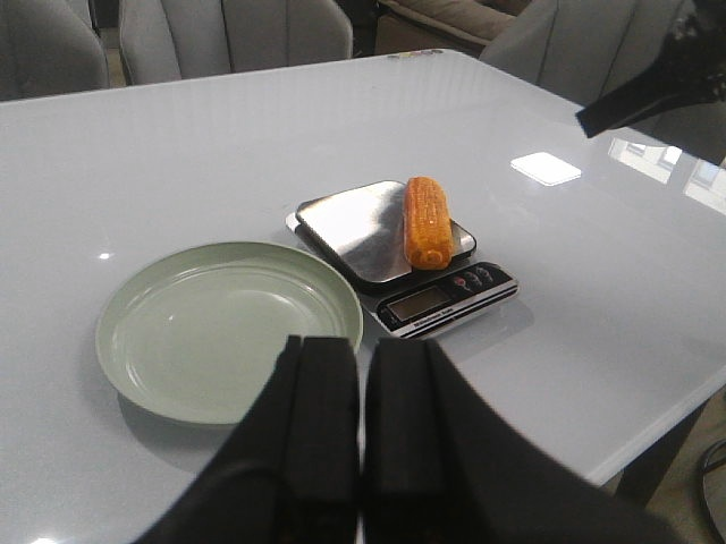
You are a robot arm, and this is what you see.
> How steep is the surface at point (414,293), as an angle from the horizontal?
2 degrees
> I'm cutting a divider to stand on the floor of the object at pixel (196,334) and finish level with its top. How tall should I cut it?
2.1 cm
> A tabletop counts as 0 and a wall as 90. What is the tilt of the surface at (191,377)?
2 degrees
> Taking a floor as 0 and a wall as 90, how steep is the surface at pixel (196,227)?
0 degrees
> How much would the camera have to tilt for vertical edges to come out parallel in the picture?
39 degrees
